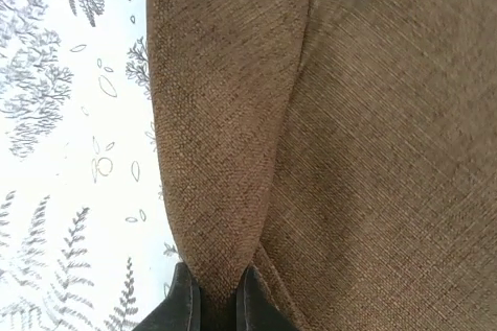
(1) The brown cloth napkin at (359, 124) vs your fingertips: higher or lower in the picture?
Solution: higher
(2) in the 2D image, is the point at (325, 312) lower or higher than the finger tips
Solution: lower
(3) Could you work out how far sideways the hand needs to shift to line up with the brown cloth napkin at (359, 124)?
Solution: 4.6 cm to the right
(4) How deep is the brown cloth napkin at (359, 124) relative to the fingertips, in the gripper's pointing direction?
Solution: 3.4 cm
